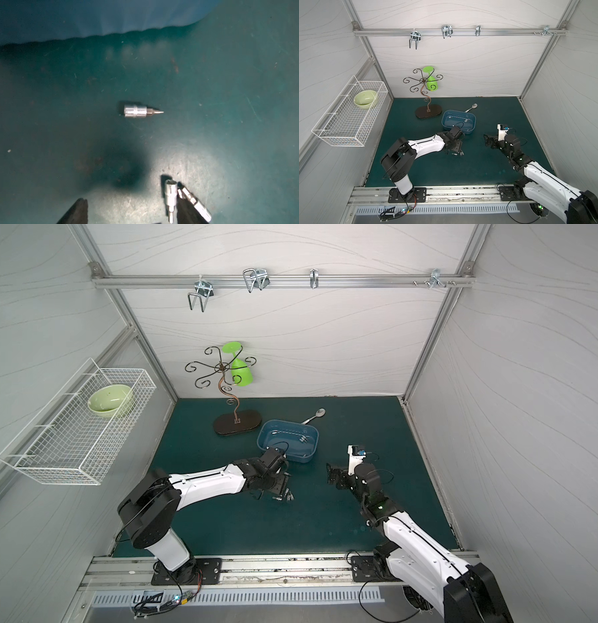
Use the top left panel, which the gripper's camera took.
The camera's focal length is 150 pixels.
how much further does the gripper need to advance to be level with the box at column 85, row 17 I'd say 41 millimetres.
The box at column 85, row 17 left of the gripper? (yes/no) Yes
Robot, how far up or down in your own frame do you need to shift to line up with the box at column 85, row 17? The box at column 85, row 17 is 103 millimetres up.
